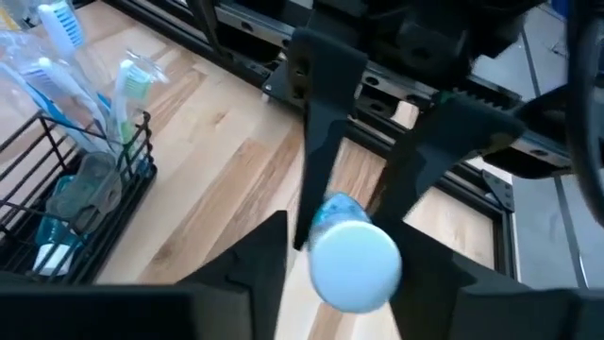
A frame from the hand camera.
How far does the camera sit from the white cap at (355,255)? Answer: 2.8 in
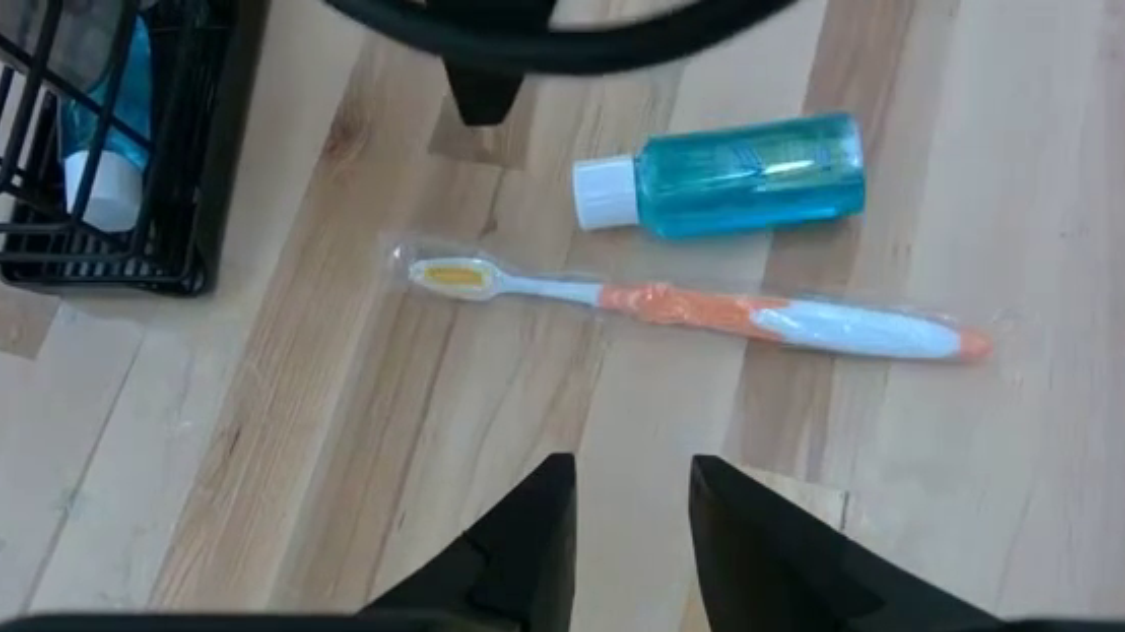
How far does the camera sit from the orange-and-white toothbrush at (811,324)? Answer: 7.9 in
